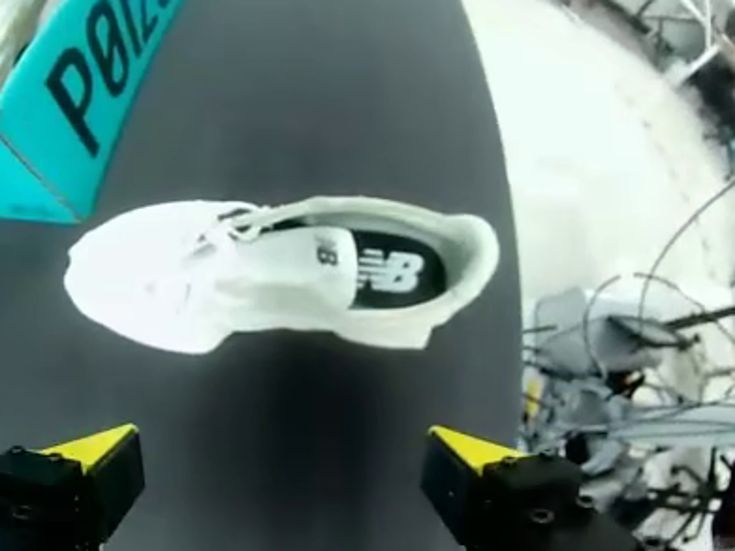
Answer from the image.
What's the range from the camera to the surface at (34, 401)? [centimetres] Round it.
Maybe 22 cm.
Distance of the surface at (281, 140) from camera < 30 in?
Yep
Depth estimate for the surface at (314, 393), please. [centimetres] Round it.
Roughly 29 cm from the viewpoint.
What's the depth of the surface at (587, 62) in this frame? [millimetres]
About 1904 mm from the camera.
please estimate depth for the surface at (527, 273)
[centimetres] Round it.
The depth is 128 cm.
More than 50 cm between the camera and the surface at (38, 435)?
Nope
